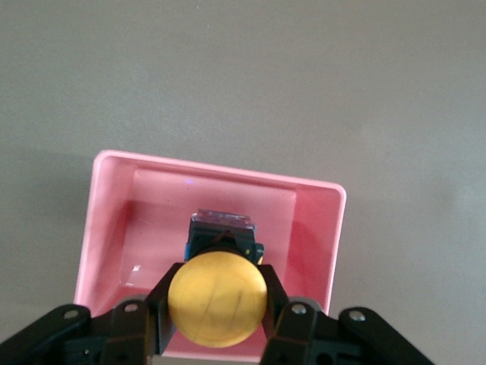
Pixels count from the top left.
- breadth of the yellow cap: 37mm.
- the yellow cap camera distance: 123mm.
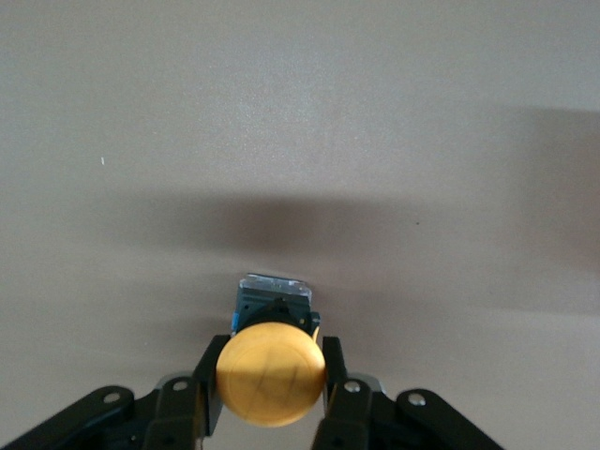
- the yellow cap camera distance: 124mm.
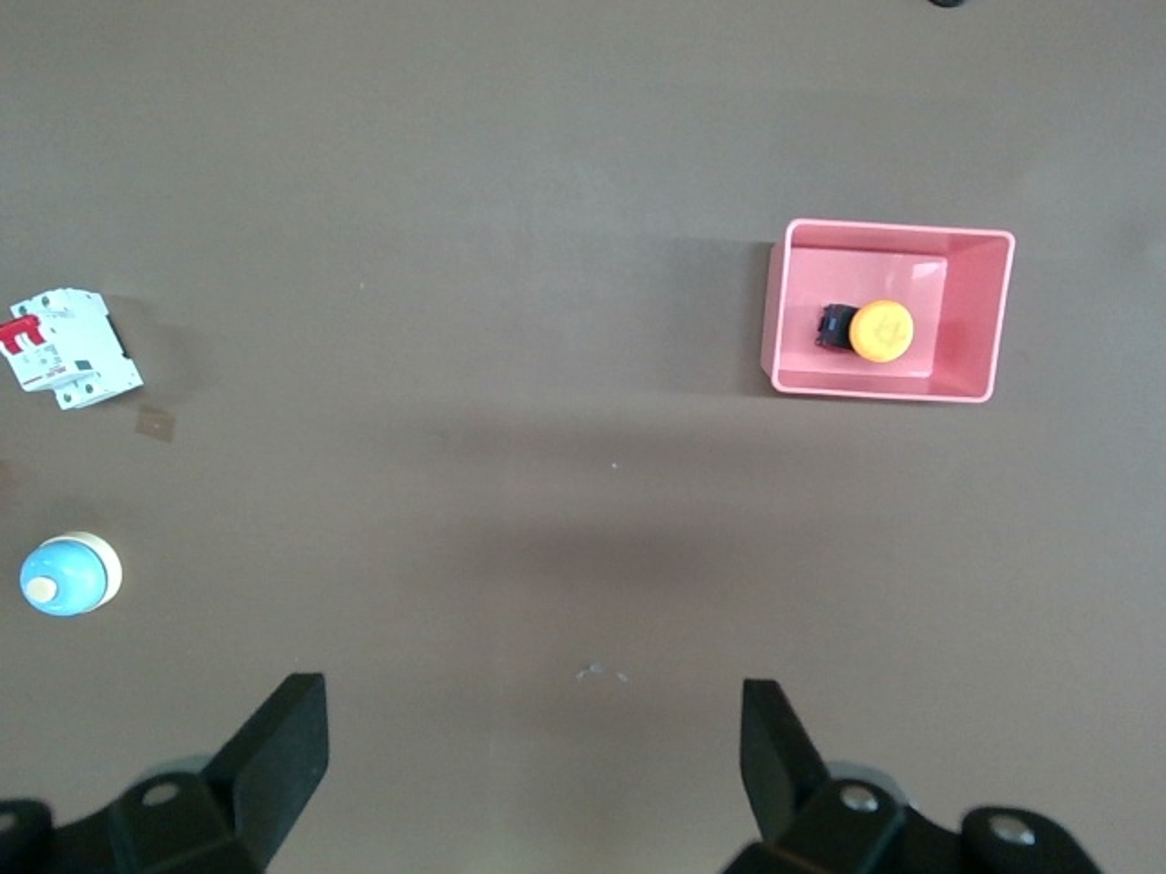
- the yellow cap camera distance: 438mm.
